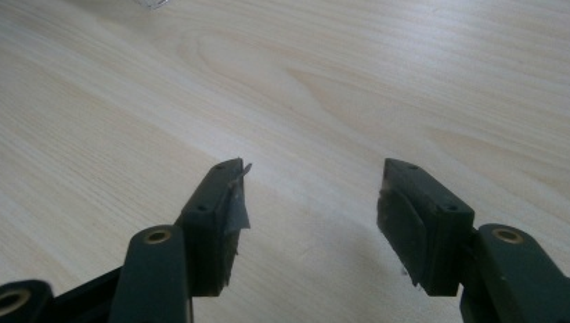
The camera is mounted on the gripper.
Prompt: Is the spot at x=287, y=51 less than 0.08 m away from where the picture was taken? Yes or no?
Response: No.

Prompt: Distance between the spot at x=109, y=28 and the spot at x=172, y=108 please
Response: 9.5 cm.

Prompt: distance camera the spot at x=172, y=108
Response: 17.7 cm.

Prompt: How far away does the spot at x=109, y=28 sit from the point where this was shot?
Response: 21.4 cm.

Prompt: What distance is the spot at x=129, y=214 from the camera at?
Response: 15.2 cm.

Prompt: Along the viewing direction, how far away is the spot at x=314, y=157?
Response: 15.3 cm.

